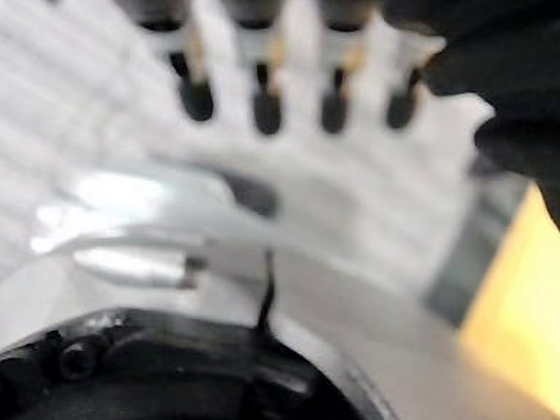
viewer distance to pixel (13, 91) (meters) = 0.460
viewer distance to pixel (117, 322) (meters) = 0.080
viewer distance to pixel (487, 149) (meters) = 0.074
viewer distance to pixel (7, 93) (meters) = 0.458
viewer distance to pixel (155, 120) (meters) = 0.510
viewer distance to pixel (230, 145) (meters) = 0.543
